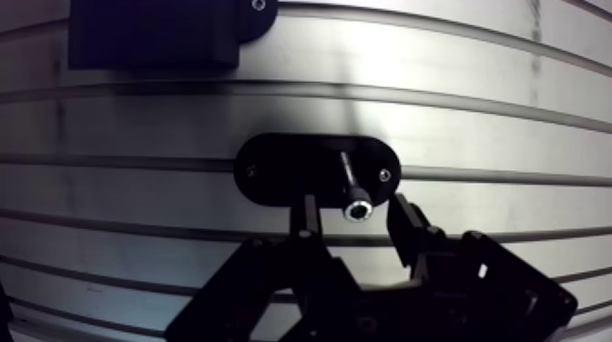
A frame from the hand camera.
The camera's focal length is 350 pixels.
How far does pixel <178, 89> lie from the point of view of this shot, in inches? 8.2 inches, roughly.
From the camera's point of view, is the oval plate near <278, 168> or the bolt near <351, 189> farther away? The oval plate is further.
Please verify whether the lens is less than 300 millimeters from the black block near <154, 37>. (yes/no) Yes
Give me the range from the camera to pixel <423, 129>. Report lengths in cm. That's 21.6 centimeters.
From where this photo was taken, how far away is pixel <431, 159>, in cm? 22.1 centimeters.
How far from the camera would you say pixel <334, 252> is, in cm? 23.8 centimeters.
